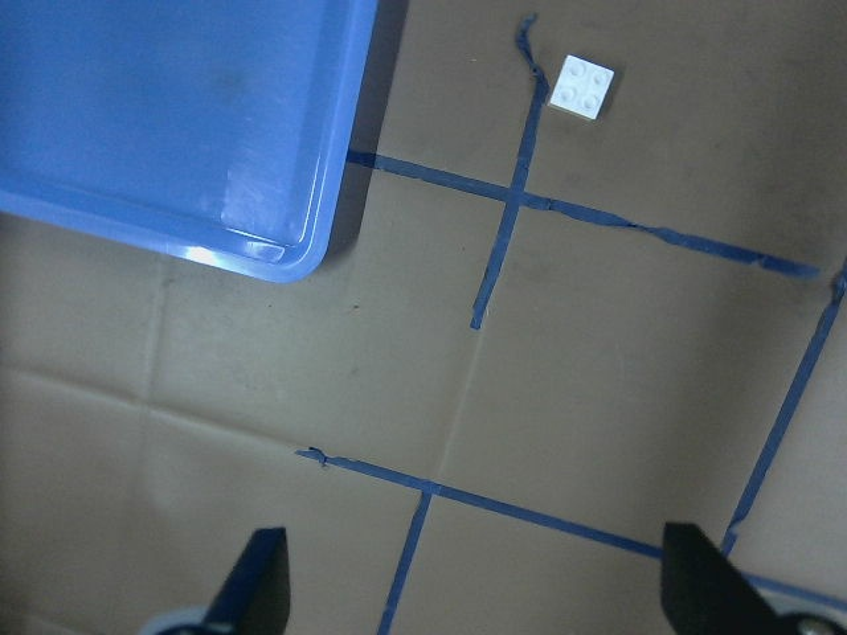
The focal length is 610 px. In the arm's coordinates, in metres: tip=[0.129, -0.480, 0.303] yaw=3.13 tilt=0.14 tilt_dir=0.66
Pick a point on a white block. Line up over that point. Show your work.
White block: at (584, 82)
Where the gripper would land: (487, 321)
Gap right in the image ≈ 0.064 m
Gap up in the image ≈ 0.165 m
Image right, in the arm's axes = (cos(yaw), sin(yaw)) = (cos(3.13), sin(3.13)) = (-1.000, 0.012)
Image up, in the arm's axes = (-sin(yaw), cos(yaw)) = (-0.012, -1.000)
Move = gap right × image right + gap up × image up = 0.064 × (-1.000, 0.012) + 0.165 × (-0.012, -1.000) = (-0.066, -0.164) m
Target = tip + move = (0.129, -0.480) + (-0.066, -0.164) = (0.063, -0.644) m
Length of the move = √((-0.066)² + (-0.164)²) = 0.177 m
Lined up to begin with (within 0.02 m)? 0.177 ≥ 0.02, so no
